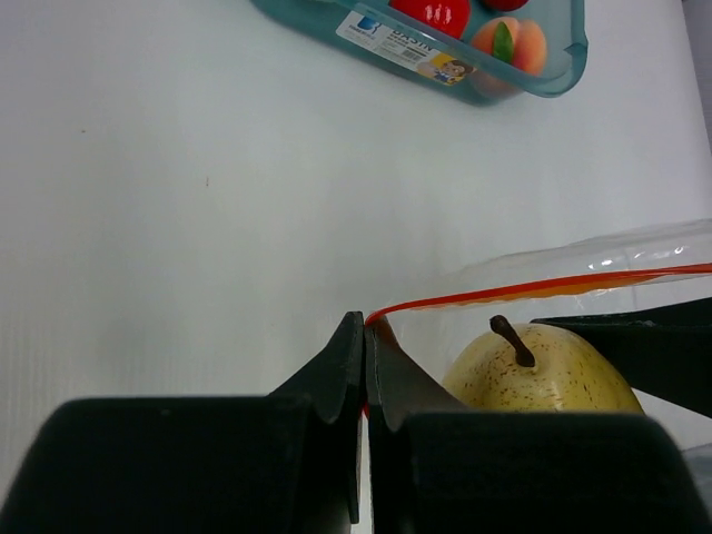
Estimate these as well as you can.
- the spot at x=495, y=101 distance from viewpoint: 0.474m.
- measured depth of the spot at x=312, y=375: 0.091m.
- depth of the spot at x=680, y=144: 0.635m.
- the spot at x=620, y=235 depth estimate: 0.527m.
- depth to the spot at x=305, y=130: 0.367m.
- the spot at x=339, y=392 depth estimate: 0.082m.
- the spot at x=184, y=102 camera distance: 0.326m.
